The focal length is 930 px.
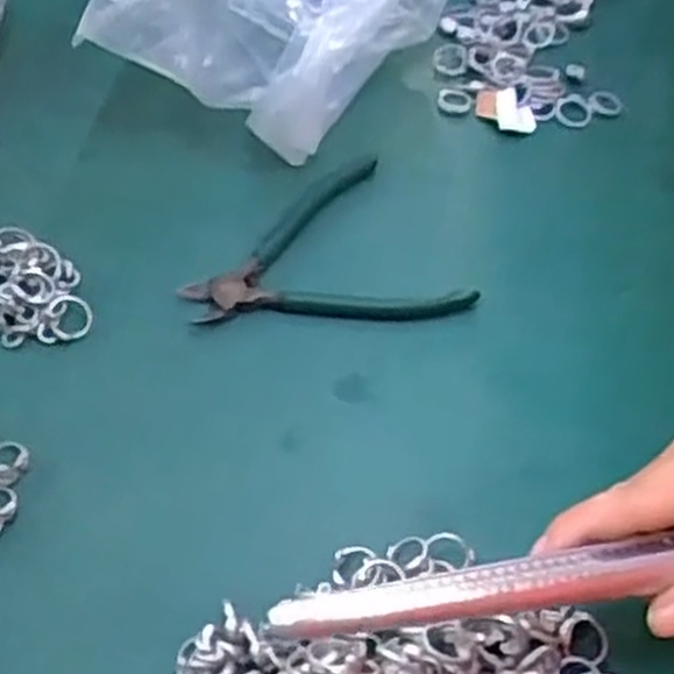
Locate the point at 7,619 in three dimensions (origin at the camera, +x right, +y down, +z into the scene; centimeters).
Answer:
(-13.8, 11.8, 37.4)

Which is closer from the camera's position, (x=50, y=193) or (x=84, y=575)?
(x=84, y=575)

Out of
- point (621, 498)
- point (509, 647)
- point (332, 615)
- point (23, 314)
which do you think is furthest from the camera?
point (23, 314)

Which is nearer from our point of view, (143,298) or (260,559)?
(260,559)

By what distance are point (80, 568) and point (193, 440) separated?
0.258ft

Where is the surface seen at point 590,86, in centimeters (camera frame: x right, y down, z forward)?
(15.2, -15.0, 57.7)

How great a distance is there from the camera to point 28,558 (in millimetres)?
391

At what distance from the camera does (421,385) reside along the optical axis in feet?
1.519

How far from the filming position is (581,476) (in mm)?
438

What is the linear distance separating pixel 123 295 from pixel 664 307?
0.283 metres

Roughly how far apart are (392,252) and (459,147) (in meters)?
0.098

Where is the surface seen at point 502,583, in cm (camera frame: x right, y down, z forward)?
(5.5, 8.3, 31.2)

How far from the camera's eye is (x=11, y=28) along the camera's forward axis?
2.016 feet

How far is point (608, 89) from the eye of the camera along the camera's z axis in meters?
0.577

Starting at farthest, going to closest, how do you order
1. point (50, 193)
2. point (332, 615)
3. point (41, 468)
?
point (50, 193)
point (41, 468)
point (332, 615)

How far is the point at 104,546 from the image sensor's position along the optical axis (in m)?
0.395

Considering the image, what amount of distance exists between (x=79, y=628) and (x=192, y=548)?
5.7 cm

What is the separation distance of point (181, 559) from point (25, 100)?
35.3 centimetres

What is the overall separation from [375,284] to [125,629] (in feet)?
0.696

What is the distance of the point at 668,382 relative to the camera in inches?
18.52

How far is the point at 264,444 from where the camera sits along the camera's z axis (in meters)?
0.435

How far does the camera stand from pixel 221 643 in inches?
14.19

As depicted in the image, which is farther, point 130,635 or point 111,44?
point 111,44
